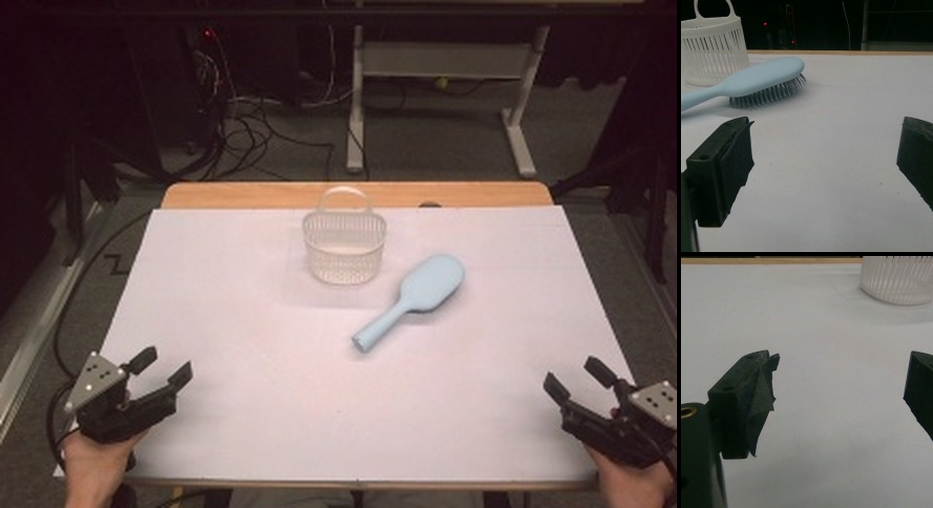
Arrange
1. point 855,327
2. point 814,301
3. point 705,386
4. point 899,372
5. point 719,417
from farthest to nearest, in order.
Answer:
point 814,301 > point 855,327 > point 899,372 > point 705,386 > point 719,417

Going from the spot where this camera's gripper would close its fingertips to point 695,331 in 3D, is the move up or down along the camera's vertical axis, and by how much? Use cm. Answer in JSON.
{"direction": "up", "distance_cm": 4.6}

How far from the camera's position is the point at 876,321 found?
0.948 feet

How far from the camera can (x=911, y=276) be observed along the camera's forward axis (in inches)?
11.66

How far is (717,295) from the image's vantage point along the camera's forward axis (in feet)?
0.994

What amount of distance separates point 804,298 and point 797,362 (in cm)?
14.2

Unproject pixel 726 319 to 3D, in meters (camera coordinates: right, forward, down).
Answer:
(-0.088, 0.262, -0.069)

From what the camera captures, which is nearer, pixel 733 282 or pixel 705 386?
pixel 705 386

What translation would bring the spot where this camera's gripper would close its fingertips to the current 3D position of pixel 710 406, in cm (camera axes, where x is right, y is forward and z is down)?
(-4.6, -2.9, 1.3)

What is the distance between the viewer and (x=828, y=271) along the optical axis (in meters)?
0.409

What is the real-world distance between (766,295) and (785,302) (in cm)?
3.2

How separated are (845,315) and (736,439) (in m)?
0.248

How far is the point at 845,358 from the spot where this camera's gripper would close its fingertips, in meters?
0.124

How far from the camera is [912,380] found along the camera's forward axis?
9.8 centimetres

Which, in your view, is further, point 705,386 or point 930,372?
point 705,386

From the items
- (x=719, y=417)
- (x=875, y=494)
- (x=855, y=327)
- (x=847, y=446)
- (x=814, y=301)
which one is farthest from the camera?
(x=814, y=301)

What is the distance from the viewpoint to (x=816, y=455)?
0.491ft

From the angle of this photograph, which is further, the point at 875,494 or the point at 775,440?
the point at 775,440

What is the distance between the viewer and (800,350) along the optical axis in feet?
0.757

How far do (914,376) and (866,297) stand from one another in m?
0.278

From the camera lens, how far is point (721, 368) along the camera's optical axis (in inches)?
8.07

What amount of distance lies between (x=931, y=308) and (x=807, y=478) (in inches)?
12.64

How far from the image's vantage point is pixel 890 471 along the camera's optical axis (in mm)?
144

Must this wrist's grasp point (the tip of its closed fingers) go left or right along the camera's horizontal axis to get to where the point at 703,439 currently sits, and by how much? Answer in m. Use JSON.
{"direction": "left", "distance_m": 0.043}

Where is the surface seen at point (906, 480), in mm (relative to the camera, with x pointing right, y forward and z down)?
(64, 140, 63)

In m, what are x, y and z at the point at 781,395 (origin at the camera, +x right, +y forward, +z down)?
(-0.020, 0.186, 0.011)
